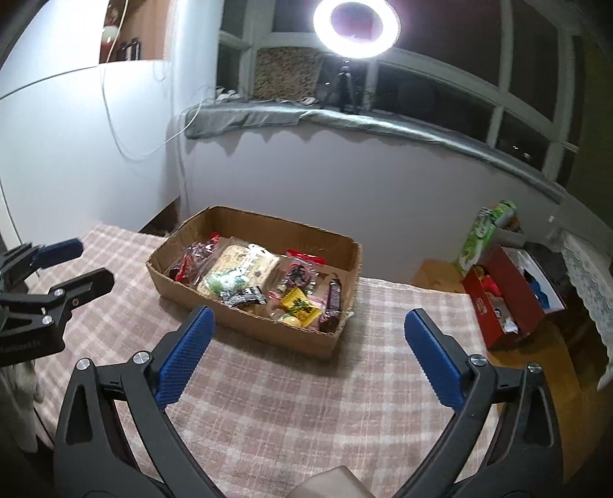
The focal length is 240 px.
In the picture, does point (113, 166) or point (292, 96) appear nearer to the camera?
point (113, 166)

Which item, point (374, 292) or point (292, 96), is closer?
point (374, 292)

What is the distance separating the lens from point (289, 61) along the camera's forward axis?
103.0cm

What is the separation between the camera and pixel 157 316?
0.262 meters

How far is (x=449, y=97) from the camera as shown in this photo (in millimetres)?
1050

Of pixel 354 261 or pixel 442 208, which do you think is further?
pixel 442 208

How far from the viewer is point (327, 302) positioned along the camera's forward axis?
0.886ft

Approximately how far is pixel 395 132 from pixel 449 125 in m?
0.945

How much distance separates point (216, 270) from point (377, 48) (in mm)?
775

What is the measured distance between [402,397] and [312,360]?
0.376 ft

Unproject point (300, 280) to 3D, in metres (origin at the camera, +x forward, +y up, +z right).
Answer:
(0.300, -0.049, -0.009)

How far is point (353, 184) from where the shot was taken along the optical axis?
0.707m

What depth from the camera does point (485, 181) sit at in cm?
61.2

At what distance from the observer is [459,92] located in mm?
1010

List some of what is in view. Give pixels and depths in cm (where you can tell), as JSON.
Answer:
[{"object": "bright ring light", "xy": [356, 28]}, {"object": "checked tablecloth", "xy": [306, 402], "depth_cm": 20.5}, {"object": "large pale clear bag", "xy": [245, 264]}, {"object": "shallow cardboard box", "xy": [245, 326], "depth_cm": 24.1}, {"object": "yellow packet", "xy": [301, 304], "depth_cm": 27.2}, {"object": "red box", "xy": [502, 299], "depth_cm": 54.7}]

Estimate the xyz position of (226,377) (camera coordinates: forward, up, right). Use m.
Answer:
(0.216, -0.147, -0.089)

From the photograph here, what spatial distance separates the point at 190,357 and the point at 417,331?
0.096m

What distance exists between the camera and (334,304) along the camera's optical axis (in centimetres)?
26.7
